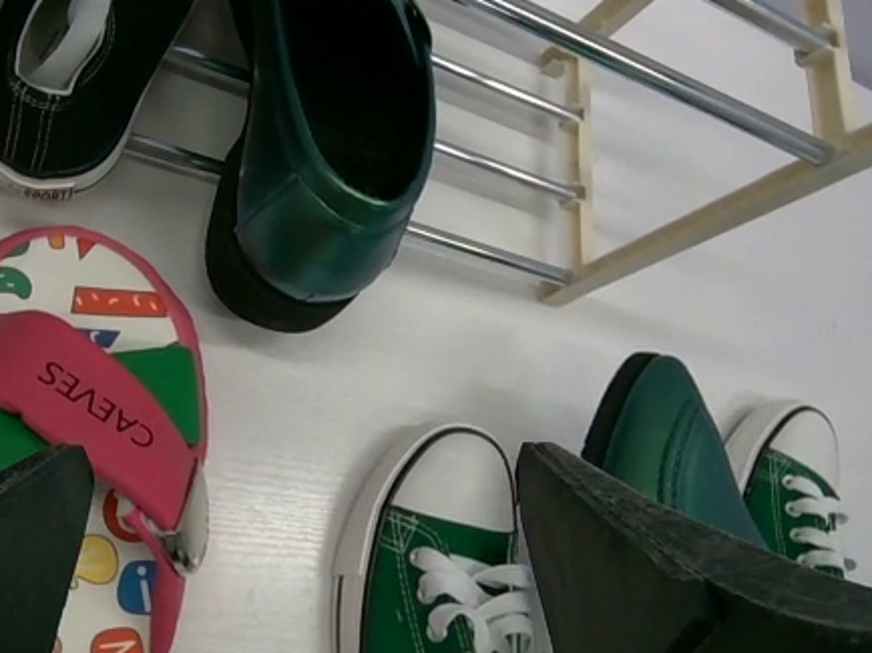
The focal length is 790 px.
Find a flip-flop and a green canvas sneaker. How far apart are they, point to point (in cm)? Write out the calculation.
Flip-flop: at (71, 336), depth ≈ 28.9 cm
Green canvas sneaker: at (432, 623), depth ≈ 35.1 cm
Gap in the image plane ≈ 18.9 cm
Depth gap = 35.1 - 28.9 = 6.2 cm
Total distance = sqrt(gap in the image plane^2 + depth gap^2) = sqrt(18.9^2 + 6.2^2) = 19.9 cm
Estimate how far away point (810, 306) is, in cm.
61.4
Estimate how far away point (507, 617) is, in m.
0.356
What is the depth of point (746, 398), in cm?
55.6
